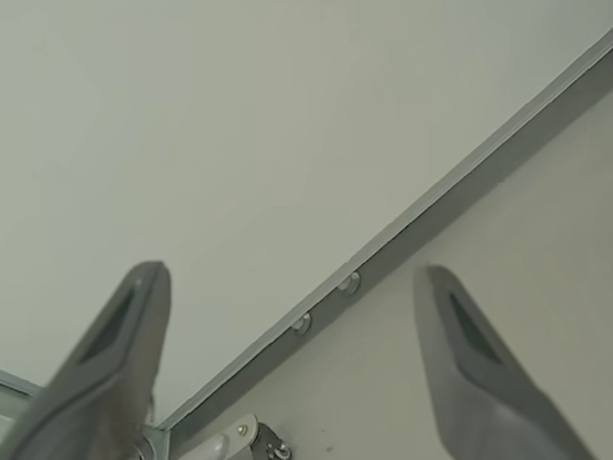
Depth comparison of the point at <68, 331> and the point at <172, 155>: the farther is the point at <68, 331>.
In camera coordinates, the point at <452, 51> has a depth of 651mm.
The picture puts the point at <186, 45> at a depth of 606mm.
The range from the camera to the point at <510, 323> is 666mm.
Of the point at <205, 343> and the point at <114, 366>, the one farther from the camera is the point at <205, 343>.
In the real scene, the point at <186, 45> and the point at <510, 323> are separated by 444mm, point to point.
